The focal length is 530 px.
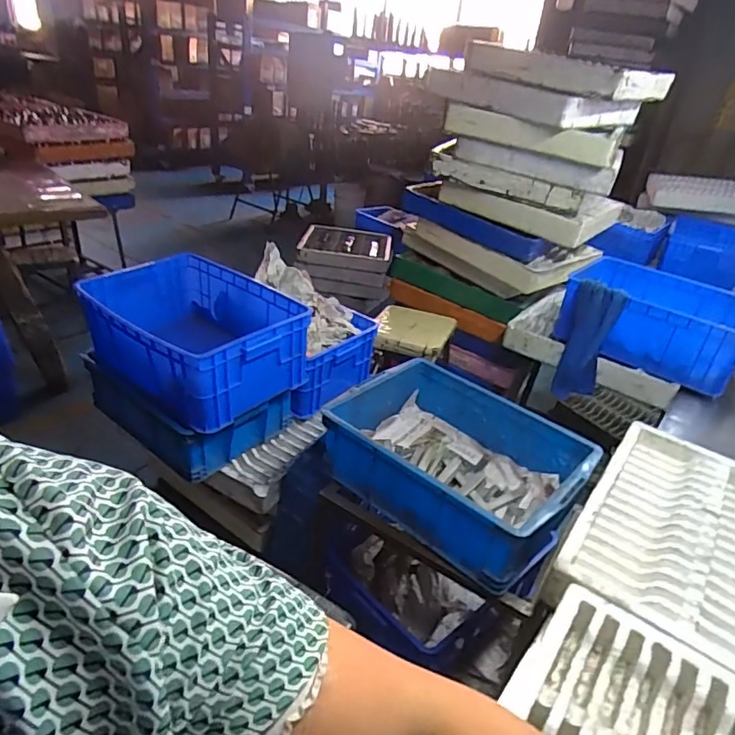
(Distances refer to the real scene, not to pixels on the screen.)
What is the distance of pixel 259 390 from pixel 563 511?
0.708m

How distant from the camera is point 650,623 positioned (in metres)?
0.741

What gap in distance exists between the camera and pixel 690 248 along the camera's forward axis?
2317 mm

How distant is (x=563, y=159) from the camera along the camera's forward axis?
65.13 inches

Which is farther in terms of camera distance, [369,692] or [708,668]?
[708,668]

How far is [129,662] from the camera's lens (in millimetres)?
178

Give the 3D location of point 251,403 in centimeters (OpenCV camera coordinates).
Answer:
(-27.2, 8.4, 123.3)

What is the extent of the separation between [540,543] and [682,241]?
2.069 meters

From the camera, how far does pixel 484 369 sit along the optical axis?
6.466 ft

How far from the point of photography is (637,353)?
5.015 ft

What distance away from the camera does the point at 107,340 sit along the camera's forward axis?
1232 mm

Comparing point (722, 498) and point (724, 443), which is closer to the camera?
point (722, 498)

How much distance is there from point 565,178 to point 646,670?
4.704ft

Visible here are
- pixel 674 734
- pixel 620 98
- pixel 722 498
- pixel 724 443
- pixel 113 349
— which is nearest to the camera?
pixel 674 734

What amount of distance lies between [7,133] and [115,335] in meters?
1.784

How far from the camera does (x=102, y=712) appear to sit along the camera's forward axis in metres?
0.181

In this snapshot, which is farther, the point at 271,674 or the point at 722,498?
the point at 722,498

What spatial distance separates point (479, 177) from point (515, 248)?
26.6 centimetres

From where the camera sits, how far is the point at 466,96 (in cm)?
177.7

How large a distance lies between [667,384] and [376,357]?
3.747ft

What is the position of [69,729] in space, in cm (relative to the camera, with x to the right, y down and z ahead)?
(-9.7, 11.9, 17.2)

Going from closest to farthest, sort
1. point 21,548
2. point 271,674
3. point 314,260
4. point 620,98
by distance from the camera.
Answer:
1. point 21,548
2. point 271,674
3. point 620,98
4. point 314,260

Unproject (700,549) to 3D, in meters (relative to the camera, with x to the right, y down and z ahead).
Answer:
(0.547, 0.299, 0.863)
